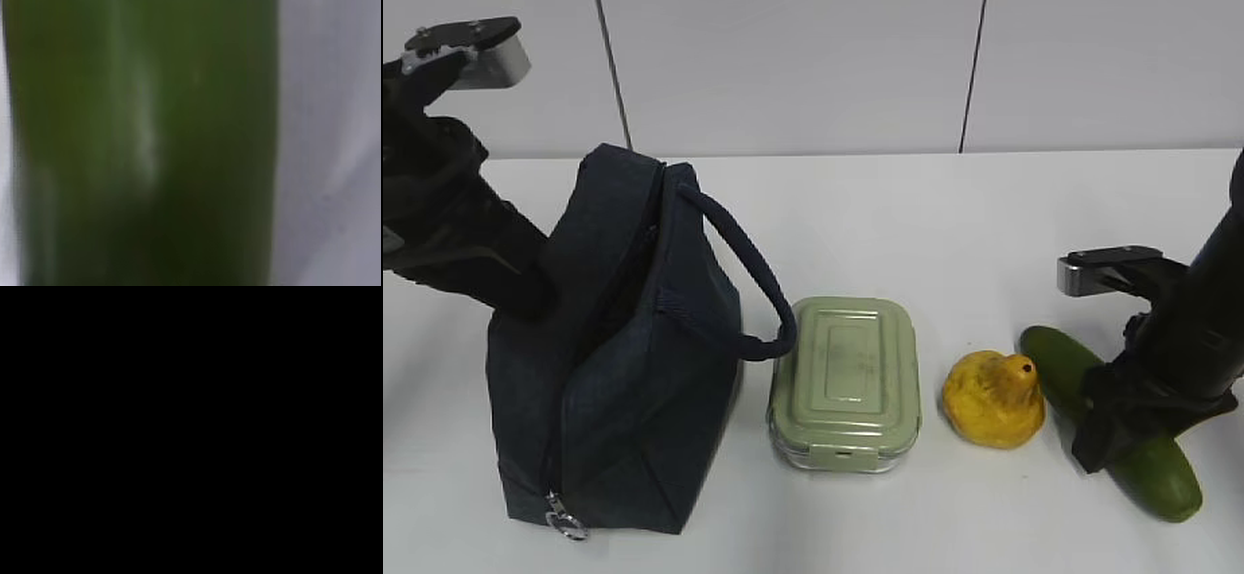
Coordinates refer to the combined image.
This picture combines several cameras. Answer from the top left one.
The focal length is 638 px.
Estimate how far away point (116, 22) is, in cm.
8.3
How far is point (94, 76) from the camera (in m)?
0.09
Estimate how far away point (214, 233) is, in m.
0.09
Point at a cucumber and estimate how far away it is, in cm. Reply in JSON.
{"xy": [138, 178], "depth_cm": 8.7}
